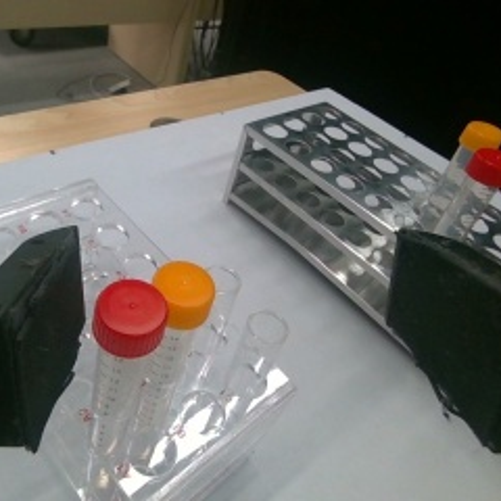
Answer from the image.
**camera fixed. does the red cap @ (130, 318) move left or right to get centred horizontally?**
right

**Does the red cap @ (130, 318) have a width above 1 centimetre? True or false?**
true

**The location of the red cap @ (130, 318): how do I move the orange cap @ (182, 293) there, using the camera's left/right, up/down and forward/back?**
left by 1.4 centimetres, then down by 0.5 centimetres, then back by 1.8 centimetres

